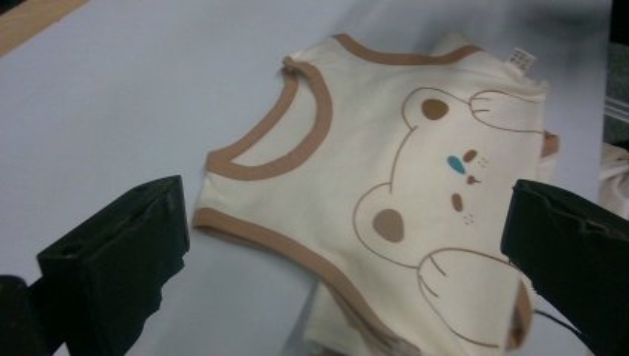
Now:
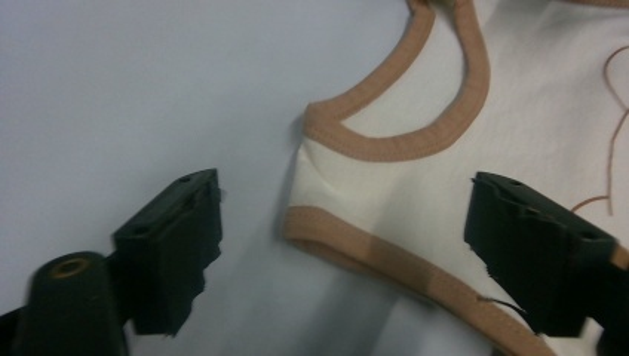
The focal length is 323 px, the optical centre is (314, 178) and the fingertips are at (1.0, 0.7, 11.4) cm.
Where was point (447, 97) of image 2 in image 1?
[303, 135]
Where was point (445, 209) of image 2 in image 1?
[291, 202]
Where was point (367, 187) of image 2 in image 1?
[244, 195]
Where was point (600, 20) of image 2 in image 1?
[403, 73]
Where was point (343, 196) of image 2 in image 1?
[229, 201]
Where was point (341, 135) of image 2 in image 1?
[231, 168]
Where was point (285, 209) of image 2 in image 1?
[194, 211]
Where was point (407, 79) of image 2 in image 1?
[277, 128]
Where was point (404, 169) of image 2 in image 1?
[268, 182]
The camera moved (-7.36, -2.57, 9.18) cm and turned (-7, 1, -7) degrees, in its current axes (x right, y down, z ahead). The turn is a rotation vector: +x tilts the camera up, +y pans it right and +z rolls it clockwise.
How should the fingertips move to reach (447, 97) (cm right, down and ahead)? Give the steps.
In image 1: (303, 135)
Lens distortion: small
With the camera's turn undone = (303, 135) rotated by (7, -1, 7) degrees = (305, 93)
Disparity in x = 305 - 447 = -142 px
Pixels from centre = 305 - 314 = -9 px
Depth = (focal length * move right - pixels from centre * move ahead) / disparity = (323 * (-7.36) - (-9) * 9.18) / (-142) = (-2377.28 - (-82.62)) / (-142) = -2294.66 / (-142) = 16.2 cm
Right of the camera = (x - centre x) * depth / focal length = (447 - 314) * 16.2 / 323 = 6.7 cm
Down from the camera = (y - centre y) * depth / focal length = (97 - 178) * 16.2 / 323 = -4.1 cm
Offset = (right, down, depth) - fingertips = (6.7, -4.1, 16.2) - (1.0, 0.7, 11.4) = (5.7, -4.8, 4.8) cm
If I closed now, would that point be between the fingertips? no
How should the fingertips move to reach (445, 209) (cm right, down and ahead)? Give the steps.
In image 1: (291, 202)
Lens distortion: small
With the camera's turn undone = (291, 202) rotated by (7, -1, 7) degrees = (285, 159)
Disparity in x = 285 - 445 = -160 px
Pixels from centre = 285 - 314 = -29 px
Depth = (focal length * move right - pixels from centre * move ahead) / disparity = (323 * (-7.36) - (-29) * 9.18) / (-160) = (-2377.28 - (-266.22)) / (-160) = -2111.06 / (-160) = 13.2 cm
Right of the camera = (x - centre x) * depth / focal length = (445 - 314) * 13.2 / 323 = 5.4 cm
Down from the camera = (y - centre y) * depth / focal length = (209 - 178) * 13.2 / 323 = 1.3 cm
Offset = (right, down, depth) - fingertips = (5.4, 1.3, 13.2) - (1.0, 0.7, 11.4) = (4.4, 0.6, 1.8) cm
If I closed now, would that point be between the fingertips? no
